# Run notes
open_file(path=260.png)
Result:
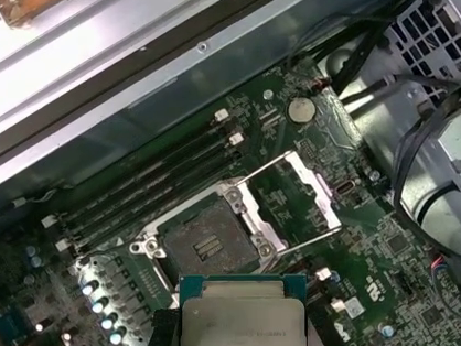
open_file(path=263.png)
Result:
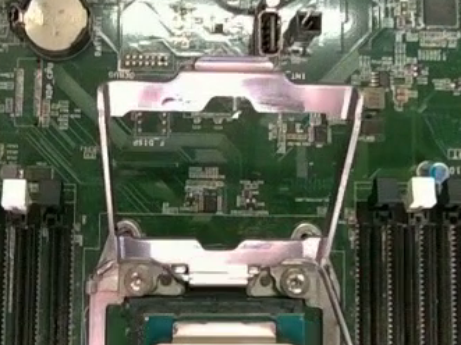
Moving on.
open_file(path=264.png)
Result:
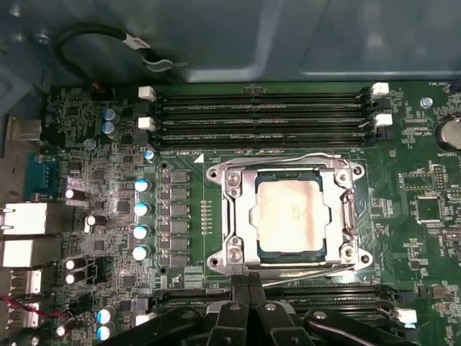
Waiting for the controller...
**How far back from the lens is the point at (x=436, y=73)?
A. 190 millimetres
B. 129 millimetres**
A.

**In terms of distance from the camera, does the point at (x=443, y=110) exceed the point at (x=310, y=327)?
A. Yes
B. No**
A.

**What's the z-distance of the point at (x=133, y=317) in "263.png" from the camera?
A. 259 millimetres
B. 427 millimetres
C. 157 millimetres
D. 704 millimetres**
C.

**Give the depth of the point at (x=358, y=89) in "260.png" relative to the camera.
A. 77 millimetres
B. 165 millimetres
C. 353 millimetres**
C.

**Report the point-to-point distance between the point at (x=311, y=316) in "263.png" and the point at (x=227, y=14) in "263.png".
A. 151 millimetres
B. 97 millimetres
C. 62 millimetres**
B.

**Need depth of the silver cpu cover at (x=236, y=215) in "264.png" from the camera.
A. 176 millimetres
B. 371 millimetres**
A.

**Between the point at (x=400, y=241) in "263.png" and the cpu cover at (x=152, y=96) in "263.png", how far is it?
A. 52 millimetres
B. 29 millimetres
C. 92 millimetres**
C.

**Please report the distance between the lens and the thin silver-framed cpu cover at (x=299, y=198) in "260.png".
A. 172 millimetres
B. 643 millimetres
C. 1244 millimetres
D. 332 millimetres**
D.

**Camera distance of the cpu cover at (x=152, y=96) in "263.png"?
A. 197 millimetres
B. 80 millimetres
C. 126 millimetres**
C.

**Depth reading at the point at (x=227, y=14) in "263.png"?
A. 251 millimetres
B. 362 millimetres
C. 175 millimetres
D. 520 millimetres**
C.

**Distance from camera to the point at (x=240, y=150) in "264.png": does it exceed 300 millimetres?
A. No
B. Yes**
A.

